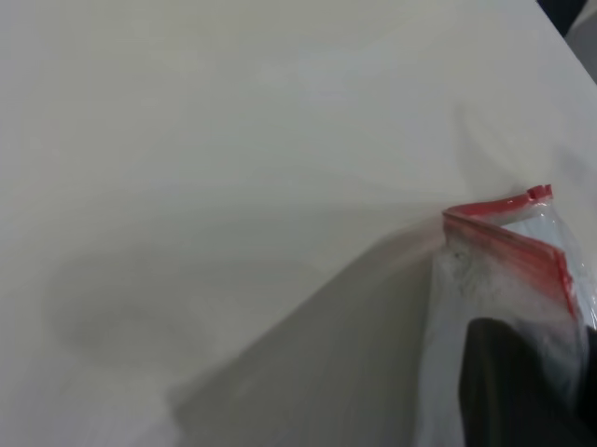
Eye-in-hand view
Query: The spot at (x=257, y=123) — depth? No need to be exact. Tell me briefly.
Result: 25 cm.
Query: The spot at (x=11, y=215) — depth? No need to be exact. Tell me briefly.
Result: 17 cm.
Query: The spot at (x=186, y=51) — depth? No need to be exact. Tell me briefly.
Result: 24 cm.
